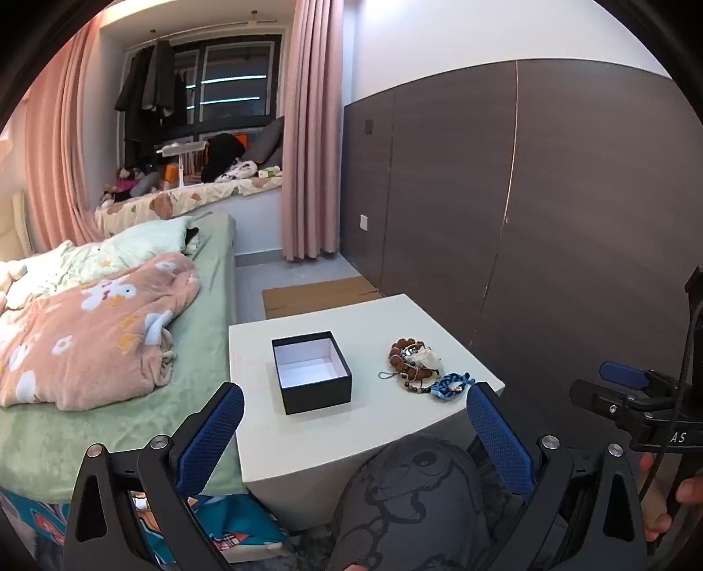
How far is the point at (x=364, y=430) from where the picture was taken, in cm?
About 35.5 centimetres from the camera.
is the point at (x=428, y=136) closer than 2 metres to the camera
Yes
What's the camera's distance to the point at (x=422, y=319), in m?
Looks like 0.607 metres.
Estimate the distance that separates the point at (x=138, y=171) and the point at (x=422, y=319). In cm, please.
It comes to 280.5 centimetres.
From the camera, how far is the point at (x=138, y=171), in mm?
Close to 1731 millimetres.
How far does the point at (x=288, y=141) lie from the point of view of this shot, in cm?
148.5 centimetres, roughly.
